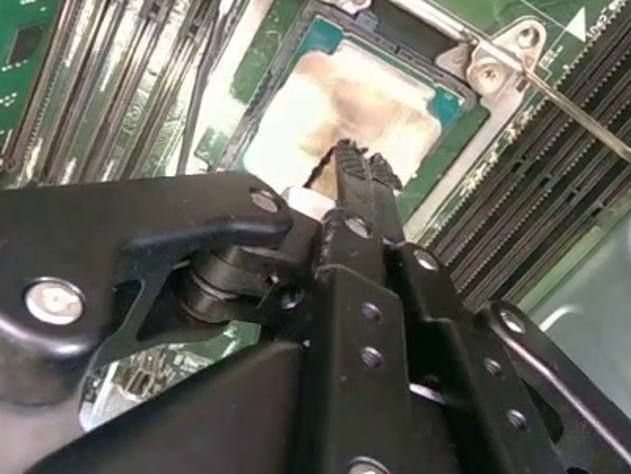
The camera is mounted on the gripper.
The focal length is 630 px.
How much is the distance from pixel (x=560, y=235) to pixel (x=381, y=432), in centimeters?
14.1 centimeters
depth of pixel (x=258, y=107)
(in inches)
6.5 inches
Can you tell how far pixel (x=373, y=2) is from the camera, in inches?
5.9 inches
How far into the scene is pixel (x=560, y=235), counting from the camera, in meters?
0.192 meters
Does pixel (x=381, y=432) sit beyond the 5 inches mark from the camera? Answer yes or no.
No
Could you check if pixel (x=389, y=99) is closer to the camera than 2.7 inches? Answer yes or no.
No
